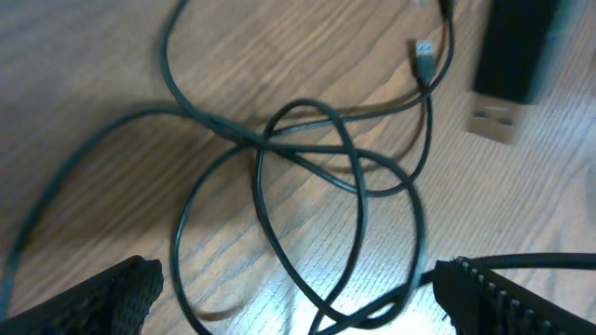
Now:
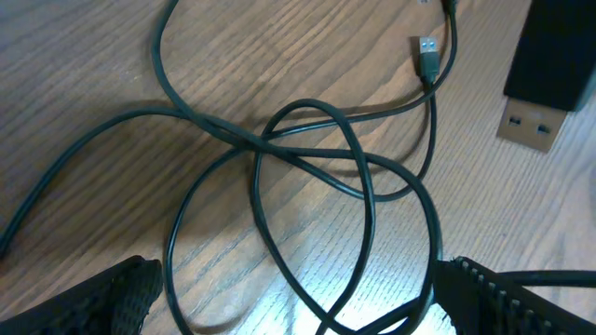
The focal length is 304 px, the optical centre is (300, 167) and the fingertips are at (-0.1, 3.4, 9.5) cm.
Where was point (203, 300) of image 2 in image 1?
[208, 289]
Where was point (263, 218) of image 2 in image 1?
[265, 212]
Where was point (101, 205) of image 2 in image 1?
[113, 198]
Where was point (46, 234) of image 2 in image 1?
[63, 225]
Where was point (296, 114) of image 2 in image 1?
[297, 114]
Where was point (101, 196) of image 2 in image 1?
[113, 190]
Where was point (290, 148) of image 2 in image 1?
[290, 146]
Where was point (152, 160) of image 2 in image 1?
[160, 157]
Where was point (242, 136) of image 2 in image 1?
[244, 134]
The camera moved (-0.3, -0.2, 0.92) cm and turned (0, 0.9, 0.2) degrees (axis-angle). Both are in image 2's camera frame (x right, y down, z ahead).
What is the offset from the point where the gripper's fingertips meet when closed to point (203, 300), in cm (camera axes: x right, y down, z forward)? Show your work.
In image 1: (208, 289)
Lens distortion: small
With the camera's turn undone = (208, 289) rotated by (0, -0.9, -0.2) degrees = (203, 290)
Disparity in y = 290 − 300 = -10 px
Pixels from centre = 290 − 167 = 123 px
Depth = (focal length × move down − pixels from centre × move ahead) ÷ disparity = (304 × (-0.2) − 123 × 0.92) ÷ (-10) = (-60.8 − 113.16) ÷ (-10) = -173.96 ÷ (-10) = 17.4 cm
Right of the camera = (x − centre x) × depth ÷ focal length = (203 − 300) × 17.4 ÷ 304 = -5.6 cm
Down from the camera = (y − centre y) × depth ÷ focal length = (300 − 167) × 17.4 ÷ 304 = 7.6 cm
From the fingertips = (right, down, depth) − fingertips = (-5.6, 7.6, 17.4) − (-0.1, 3.4, 9.5) = (-5.5, 4.2, 7.9) cm
Between the fingers? no
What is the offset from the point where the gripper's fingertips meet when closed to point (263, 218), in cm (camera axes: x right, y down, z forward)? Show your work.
In image 1: (265, 212)
Lens distortion: small
With the camera's turn undone = (265, 212) rotated by (0, -0.9, -0.2) degrees = (260, 212)
Disparity in y = 212 − 218 = -6 px, too small to triangulate
Depth by eye ≈ 18.4 cm
Right of the camera = (x − centre x) × depth ÷ focal length = (263 − 300) × 18.4 ÷ 304 = -2.2 cm
Down from the camera = (y − centre y) × depth ÷ focal length = (218 − 167) × 18.4 ÷ 304 = 3.1 cm
From the fingertips = (right, down, depth) − fingertips = (-2.2, 3.1, 18.4) − (-0.1, 3.4, 9.5) = (-2.1, -0.3, 8.9) cm
Between the fingers? no
